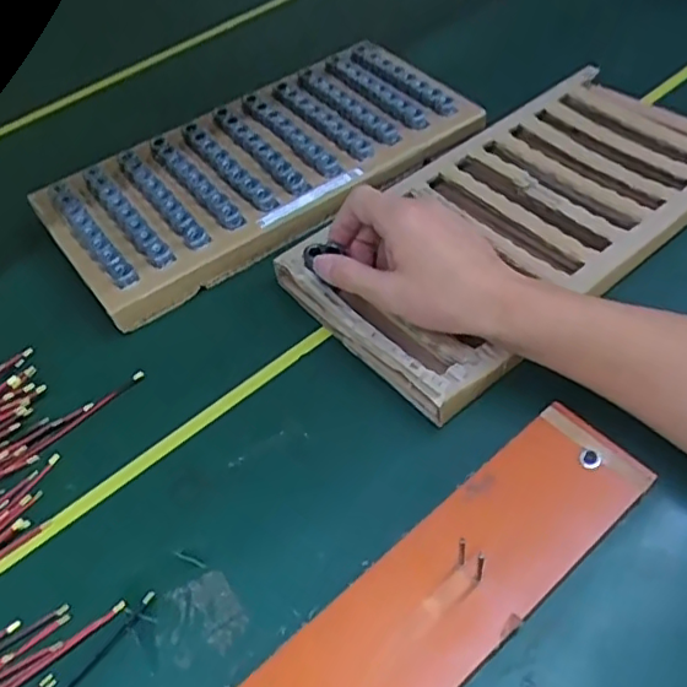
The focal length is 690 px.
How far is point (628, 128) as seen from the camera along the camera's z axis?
1.914ft

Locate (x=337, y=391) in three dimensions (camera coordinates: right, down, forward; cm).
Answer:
(-0.4, 3.3, 46.0)

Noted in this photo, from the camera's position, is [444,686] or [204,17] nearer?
[444,686]

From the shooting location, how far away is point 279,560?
390 mm

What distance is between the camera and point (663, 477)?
0.386 m

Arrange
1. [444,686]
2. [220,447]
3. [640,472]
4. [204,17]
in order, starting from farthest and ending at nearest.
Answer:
[204,17]
[220,447]
[640,472]
[444,686]

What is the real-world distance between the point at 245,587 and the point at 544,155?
407mm

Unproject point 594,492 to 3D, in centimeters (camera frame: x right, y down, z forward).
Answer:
(14.3, 8.5, 39.0)

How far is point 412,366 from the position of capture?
0.441 metres

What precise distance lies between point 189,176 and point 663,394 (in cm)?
39.6

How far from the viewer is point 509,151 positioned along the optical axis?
573 mm

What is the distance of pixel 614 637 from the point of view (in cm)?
34.5

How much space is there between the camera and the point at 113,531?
1.337 ft

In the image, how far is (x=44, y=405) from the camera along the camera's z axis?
1.522 feet

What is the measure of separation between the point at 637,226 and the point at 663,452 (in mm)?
183

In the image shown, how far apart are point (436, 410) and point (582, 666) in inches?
6.22

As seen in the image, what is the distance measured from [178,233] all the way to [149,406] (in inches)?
5.68

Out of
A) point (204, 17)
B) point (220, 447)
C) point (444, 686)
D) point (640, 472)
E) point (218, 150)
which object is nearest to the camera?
point (444, 686)

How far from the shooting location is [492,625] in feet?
1.134

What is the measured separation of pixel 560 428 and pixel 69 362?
1.094 ft

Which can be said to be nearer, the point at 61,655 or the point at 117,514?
the point at 61,655

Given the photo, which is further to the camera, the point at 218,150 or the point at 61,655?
the point at 218,150

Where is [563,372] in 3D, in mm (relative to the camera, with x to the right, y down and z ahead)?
(134, 18, 417)
